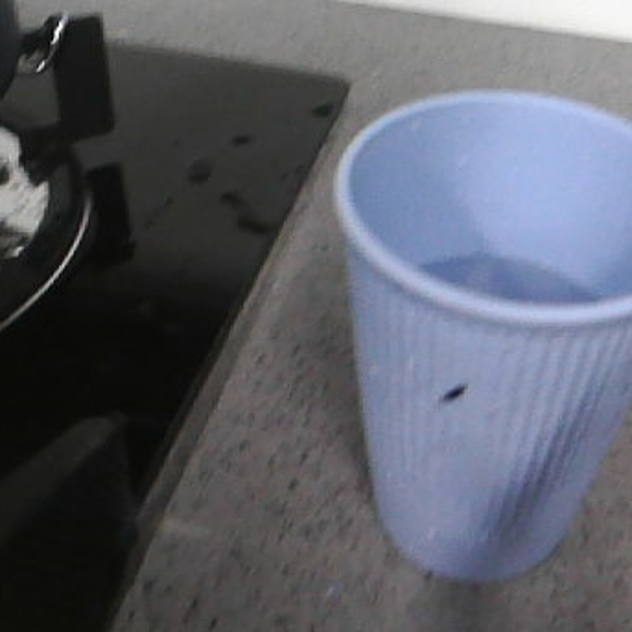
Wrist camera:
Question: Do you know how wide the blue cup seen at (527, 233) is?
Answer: Roughly 7.1 centimetres.

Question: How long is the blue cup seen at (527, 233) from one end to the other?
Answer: I make the blue cup seen at (527, 233) about 11.5 centimetres.

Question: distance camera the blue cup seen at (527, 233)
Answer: 24.8 centimetres or so.

